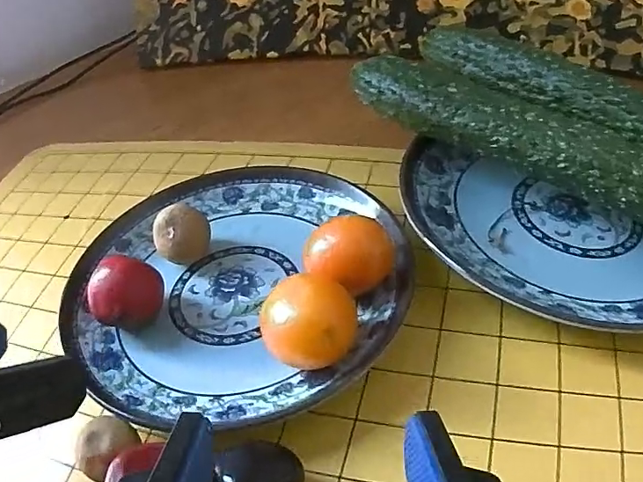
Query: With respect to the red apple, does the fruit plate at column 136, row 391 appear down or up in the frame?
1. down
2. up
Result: 1
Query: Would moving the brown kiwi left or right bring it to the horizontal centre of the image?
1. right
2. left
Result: 1
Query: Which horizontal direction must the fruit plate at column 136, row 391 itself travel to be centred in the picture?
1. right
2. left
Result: 1
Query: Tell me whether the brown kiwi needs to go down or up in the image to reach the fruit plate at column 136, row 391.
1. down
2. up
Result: 1
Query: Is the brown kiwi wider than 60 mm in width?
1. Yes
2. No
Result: 2
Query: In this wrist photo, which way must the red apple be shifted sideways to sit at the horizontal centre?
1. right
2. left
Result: 1
